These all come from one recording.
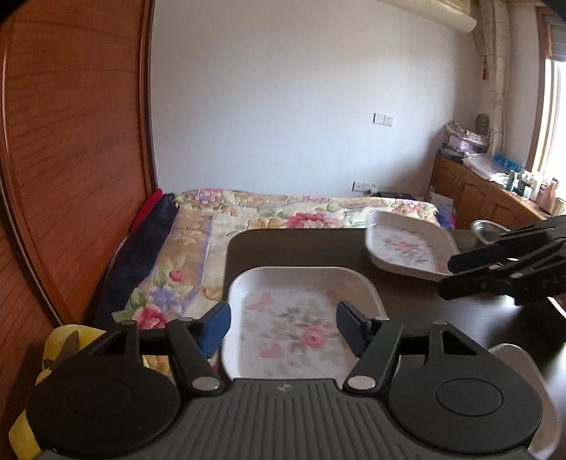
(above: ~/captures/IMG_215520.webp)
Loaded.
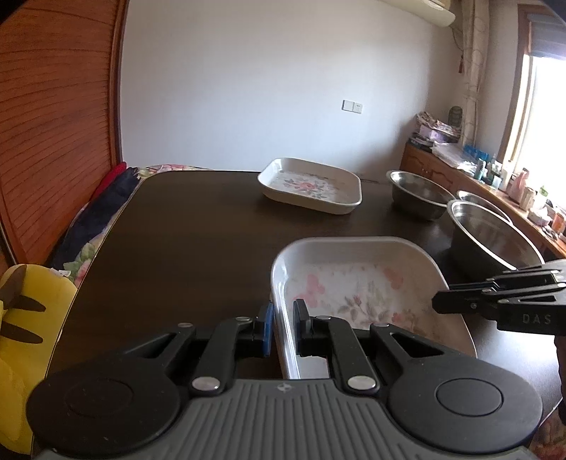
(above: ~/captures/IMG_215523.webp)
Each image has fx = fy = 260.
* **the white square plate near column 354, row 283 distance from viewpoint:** 19.7 cm
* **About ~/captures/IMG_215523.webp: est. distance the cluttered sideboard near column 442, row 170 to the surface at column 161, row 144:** 209.9 cm
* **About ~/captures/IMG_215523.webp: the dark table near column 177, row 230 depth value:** 27.7 cm
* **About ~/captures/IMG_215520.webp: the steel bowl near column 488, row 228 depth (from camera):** 36.9 cm
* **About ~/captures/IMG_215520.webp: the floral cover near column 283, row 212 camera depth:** 118.5 cm
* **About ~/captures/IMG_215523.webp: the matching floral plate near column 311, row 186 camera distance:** 40.4 cm
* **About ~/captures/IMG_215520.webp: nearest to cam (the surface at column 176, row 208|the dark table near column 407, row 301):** The dark table near column 407, row 301
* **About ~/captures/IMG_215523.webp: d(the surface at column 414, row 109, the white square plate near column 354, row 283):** 224.7 cm
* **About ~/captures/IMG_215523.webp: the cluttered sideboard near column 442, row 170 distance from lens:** 159.0 cm
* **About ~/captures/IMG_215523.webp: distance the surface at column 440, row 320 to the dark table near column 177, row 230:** 27.3 cm
